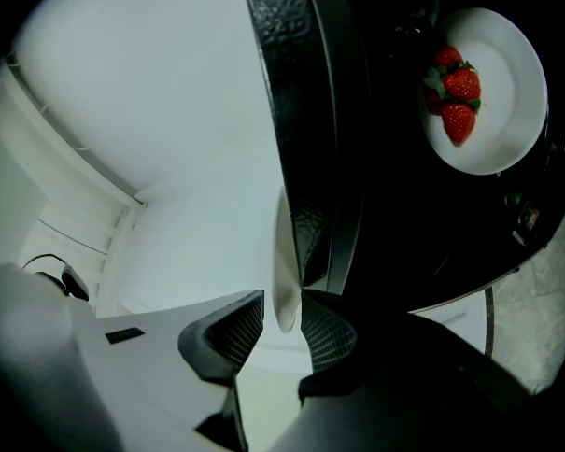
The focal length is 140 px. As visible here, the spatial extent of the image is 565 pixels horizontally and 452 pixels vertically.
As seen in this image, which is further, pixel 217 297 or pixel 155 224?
pixel 155 224

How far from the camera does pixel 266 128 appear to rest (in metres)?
0.601

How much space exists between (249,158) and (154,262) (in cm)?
99.4

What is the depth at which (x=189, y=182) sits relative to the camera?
3.023 feet

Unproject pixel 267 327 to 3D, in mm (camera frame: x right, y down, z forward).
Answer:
(-61, 421, 514)

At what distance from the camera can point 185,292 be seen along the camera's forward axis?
0.654m

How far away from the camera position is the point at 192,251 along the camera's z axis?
751 millimetres

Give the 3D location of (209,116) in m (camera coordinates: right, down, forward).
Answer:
(-0.355, -0.533, 0.533)

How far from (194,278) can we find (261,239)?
0.441m

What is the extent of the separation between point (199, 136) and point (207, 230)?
538 millimetres

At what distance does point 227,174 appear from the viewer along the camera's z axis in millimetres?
852

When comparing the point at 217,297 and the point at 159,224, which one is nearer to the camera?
the point at 217,297

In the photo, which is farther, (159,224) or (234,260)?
(159,224)

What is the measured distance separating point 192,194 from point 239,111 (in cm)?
71.8

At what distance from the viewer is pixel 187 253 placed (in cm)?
75.6

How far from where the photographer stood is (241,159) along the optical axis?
763 millimetres

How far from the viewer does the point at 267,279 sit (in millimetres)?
600
